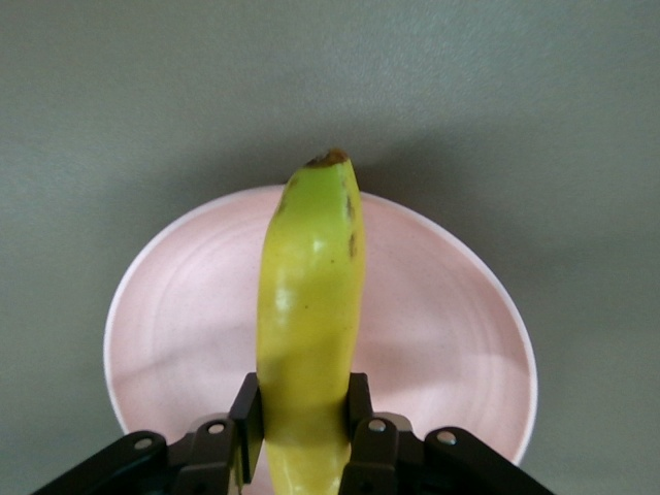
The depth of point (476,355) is 18.7 cm.
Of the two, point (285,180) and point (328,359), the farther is point (285,180).
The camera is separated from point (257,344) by 14.9 cm.
